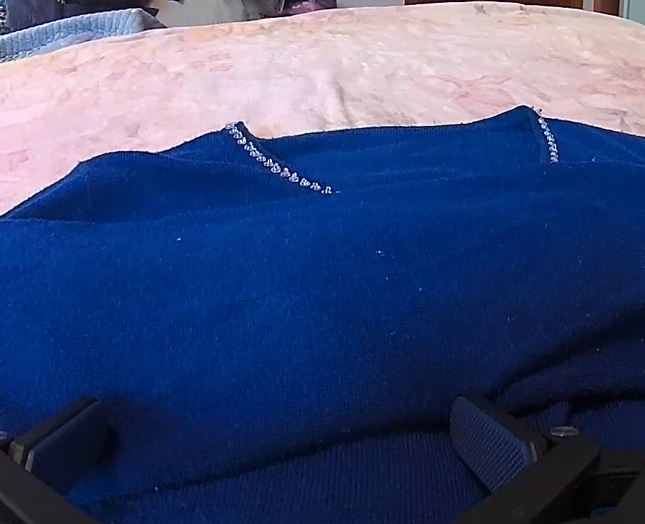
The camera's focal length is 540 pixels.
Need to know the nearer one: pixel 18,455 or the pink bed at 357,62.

pixel 18,455

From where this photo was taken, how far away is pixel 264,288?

17.6cm

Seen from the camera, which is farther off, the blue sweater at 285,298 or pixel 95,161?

pixel 95,161

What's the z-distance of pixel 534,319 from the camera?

16.0cm

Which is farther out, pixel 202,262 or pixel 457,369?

pixel 202,262

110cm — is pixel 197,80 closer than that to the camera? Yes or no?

yes

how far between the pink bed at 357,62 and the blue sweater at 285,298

34.2cm

